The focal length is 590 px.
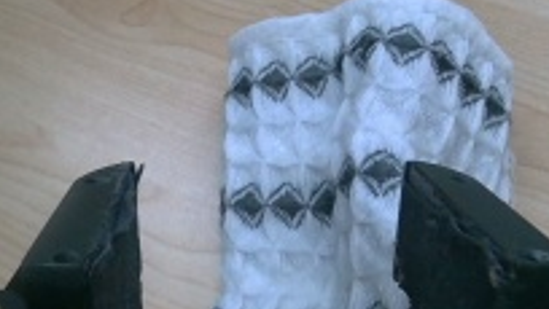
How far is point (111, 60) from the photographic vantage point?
0.678 feet

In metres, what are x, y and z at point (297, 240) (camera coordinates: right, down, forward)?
(0.006, 0.024, 0.166)

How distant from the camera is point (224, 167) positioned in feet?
0.584

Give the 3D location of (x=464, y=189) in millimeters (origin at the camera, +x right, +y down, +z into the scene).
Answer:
(28, 5, 90)

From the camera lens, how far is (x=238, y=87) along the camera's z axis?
18.0 cm

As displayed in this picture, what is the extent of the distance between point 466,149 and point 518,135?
0.035 m

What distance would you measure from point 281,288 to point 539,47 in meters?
0.108

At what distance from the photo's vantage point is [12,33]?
0.719ft

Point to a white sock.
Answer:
(353, 259)

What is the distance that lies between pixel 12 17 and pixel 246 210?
13.0 centimetres

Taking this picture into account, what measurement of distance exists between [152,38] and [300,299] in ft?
0.352

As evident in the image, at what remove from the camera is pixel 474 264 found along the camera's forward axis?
0.076 metres

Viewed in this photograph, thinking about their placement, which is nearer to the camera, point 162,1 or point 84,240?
point 84,240

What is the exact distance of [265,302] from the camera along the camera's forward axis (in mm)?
160

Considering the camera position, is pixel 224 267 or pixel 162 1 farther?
pixel 162 1

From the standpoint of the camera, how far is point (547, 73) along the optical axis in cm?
18.2

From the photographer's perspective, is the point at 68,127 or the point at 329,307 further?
the point at 68,127

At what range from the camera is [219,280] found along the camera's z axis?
0.168 metres
